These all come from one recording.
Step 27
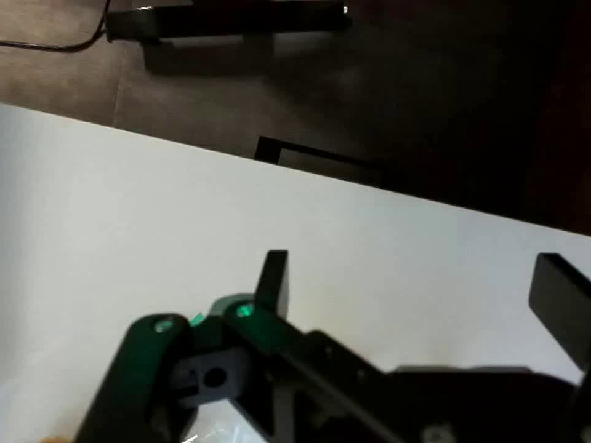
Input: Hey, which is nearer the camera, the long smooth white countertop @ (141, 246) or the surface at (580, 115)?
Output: The long smooth white countertop @ (141, 246).
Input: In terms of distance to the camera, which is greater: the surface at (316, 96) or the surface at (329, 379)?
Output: The surface at (316, 96).
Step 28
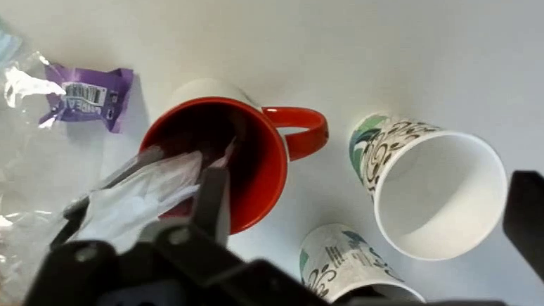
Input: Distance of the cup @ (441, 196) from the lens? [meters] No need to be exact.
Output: 0.4 m.
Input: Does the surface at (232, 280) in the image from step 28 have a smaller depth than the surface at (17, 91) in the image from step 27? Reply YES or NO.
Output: YES.
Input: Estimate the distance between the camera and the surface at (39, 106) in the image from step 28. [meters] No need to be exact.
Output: 0.4 m.
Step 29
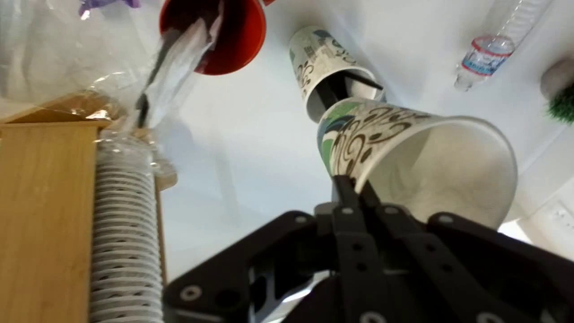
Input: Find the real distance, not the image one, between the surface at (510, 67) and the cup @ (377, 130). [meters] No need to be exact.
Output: 0.6 m.
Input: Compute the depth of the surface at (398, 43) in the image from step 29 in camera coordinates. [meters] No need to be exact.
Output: 0.5 m.
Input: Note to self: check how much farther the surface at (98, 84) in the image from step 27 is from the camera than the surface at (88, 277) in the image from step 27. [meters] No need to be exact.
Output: 0.8 m.
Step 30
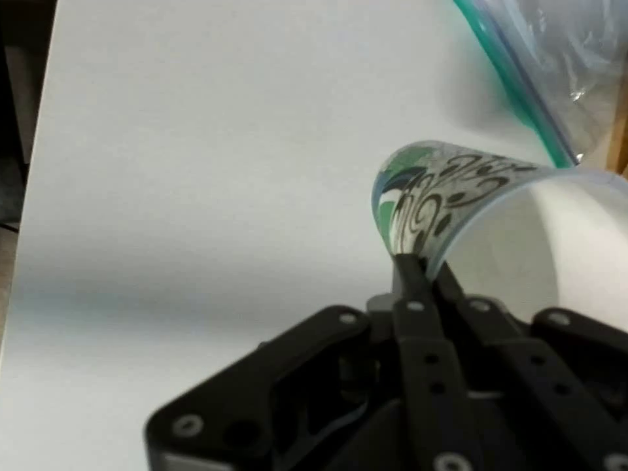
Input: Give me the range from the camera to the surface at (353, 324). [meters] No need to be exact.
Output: 0.1 m.
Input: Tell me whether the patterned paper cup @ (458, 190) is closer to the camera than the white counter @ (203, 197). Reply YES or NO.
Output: YES.
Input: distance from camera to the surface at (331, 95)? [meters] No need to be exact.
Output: 0.3 m.
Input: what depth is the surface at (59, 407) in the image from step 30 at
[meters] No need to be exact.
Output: 0.3 m.
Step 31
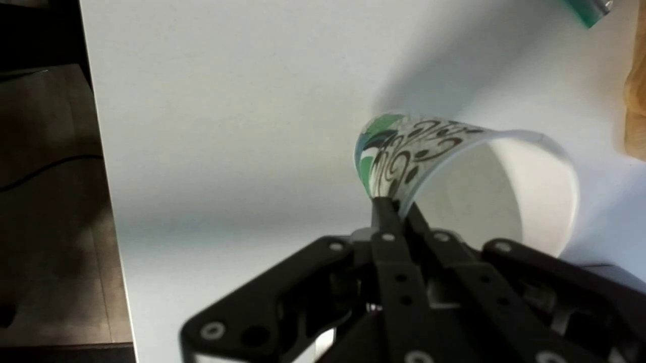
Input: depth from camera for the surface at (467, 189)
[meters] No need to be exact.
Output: 0.2 m.
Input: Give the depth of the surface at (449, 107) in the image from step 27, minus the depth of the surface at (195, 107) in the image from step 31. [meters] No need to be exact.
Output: 1.2 m.
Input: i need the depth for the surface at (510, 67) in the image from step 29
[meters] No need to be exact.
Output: 0.6 m.
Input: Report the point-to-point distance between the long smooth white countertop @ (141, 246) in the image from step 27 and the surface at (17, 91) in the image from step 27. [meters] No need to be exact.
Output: 1.1 m.
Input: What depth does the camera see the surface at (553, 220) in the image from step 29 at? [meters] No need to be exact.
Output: 0.9 m.
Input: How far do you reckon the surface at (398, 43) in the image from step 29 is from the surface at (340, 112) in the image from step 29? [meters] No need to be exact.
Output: 0.3 m.
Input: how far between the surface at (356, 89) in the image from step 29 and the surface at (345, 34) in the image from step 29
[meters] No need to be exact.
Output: 0.1 m.
